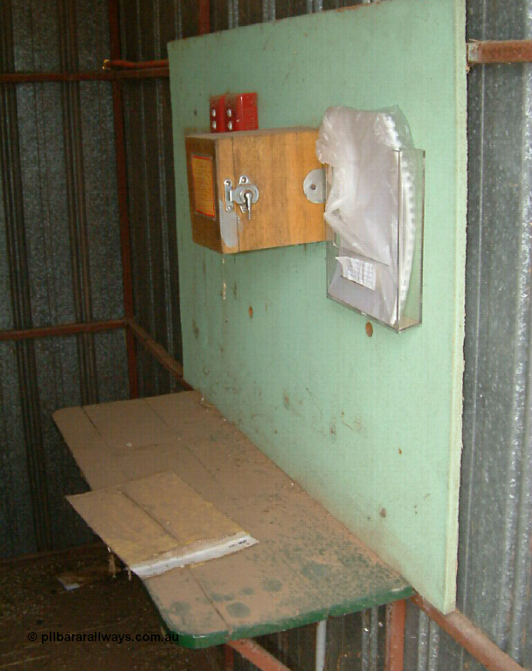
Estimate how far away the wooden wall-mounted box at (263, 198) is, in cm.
186.9
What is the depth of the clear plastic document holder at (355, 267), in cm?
163.1
